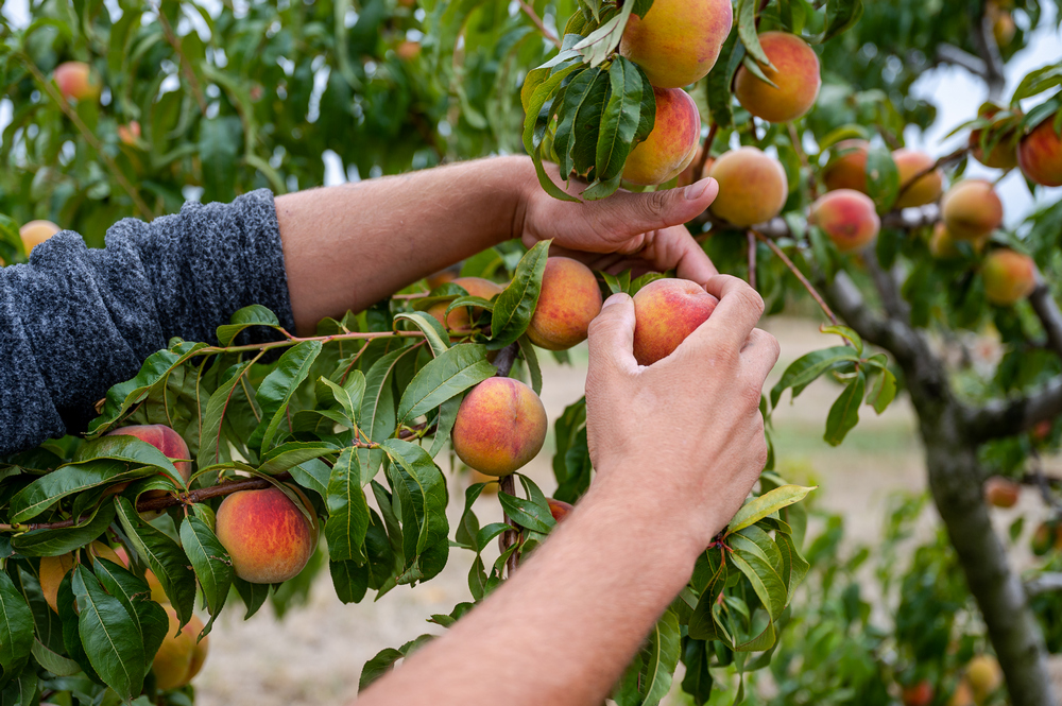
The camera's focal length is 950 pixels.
Q: Please report the distance between the lens and the spot at pixel <738, 535>.
A: About 62.3 cm from the camera.
Q: Determine whether the green leaf at <518, 297> is positioned at a distance of less than 40 cm from the camera.
A: no
Q: Guess how far the peach at <264, 535> is from the lens.
A: The depth is 63.4 cm.
Q: Measure the straight-line distance from the peach at <264, 535> to the green leaf at <518, 297>.
A: Around 23.6 cm, point to point.
